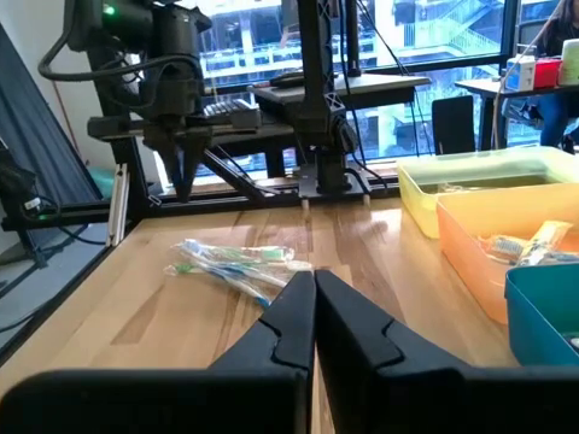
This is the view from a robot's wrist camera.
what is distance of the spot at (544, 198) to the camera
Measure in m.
0.499 m.

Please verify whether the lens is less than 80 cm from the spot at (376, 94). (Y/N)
N.

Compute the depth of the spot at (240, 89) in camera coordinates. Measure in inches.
134.6 in.

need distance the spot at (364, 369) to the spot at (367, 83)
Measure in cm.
116.8 cm.

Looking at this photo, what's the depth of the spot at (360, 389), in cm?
6.5 cm.

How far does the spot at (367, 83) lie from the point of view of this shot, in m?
1.135 m.

